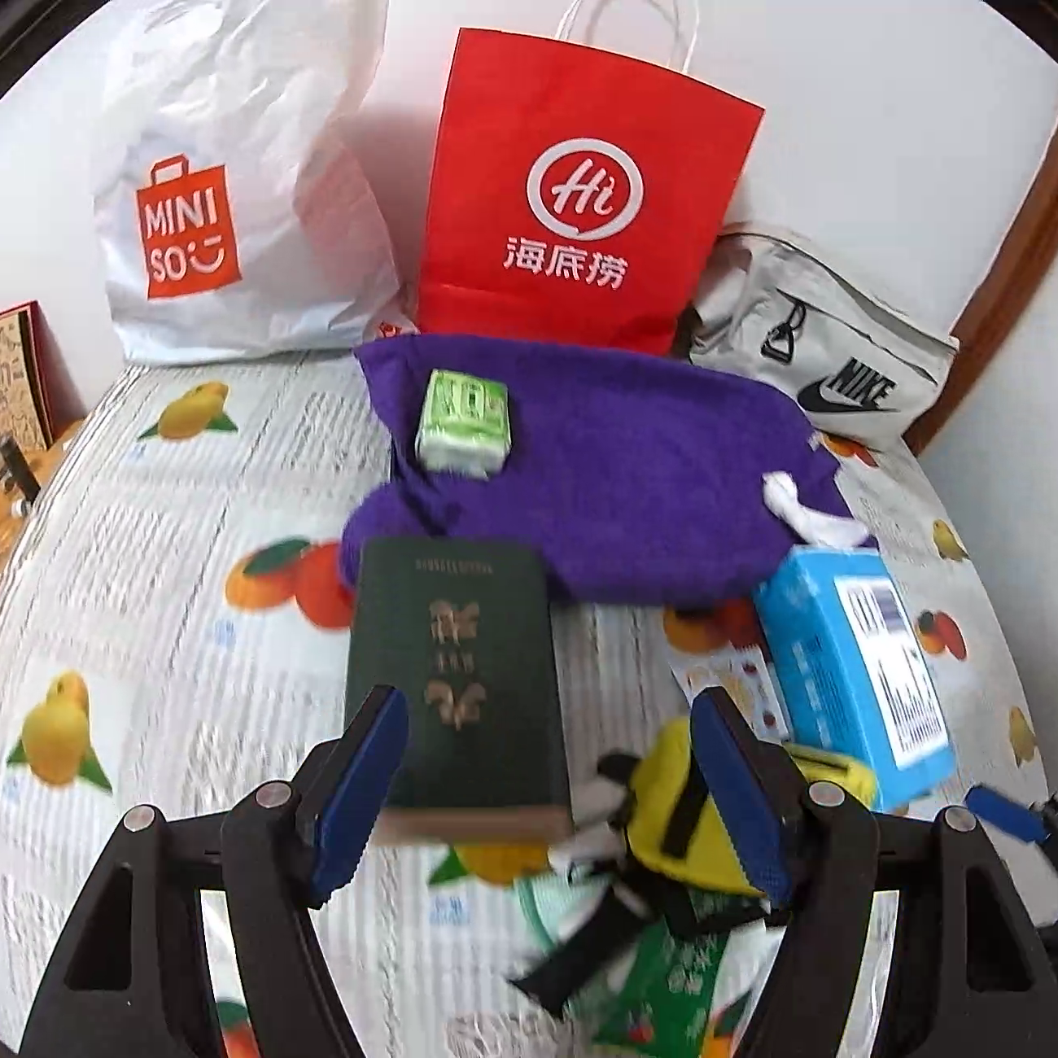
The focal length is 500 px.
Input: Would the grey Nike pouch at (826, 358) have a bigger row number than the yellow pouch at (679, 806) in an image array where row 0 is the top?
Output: No
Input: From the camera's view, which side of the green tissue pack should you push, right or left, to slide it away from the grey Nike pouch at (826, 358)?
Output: Right
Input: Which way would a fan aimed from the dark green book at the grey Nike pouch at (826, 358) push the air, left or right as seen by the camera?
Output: Right
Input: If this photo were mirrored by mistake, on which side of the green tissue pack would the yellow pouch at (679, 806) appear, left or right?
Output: Left
